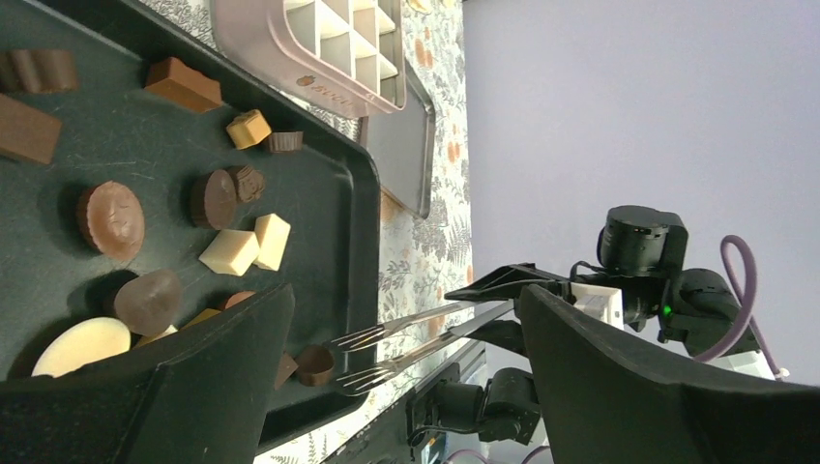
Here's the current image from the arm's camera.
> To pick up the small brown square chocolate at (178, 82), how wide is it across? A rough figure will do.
2 cm wide.
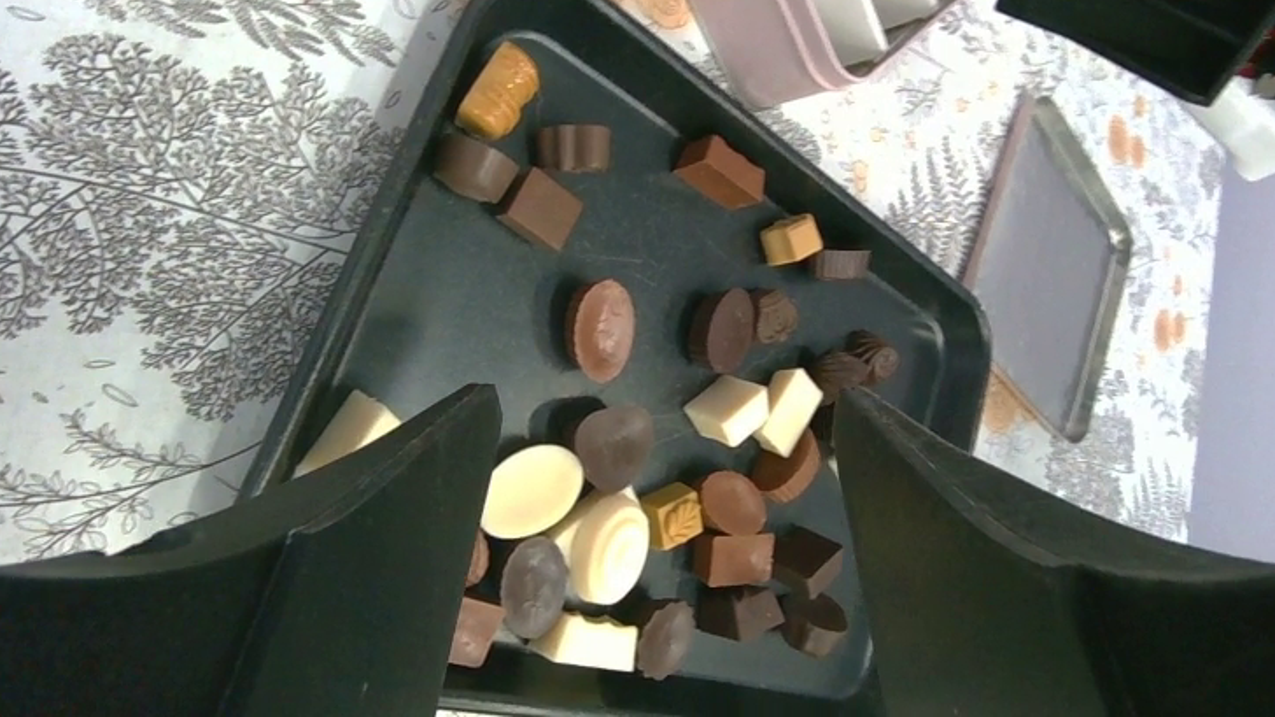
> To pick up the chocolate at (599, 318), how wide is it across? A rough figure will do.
3 cm wide.
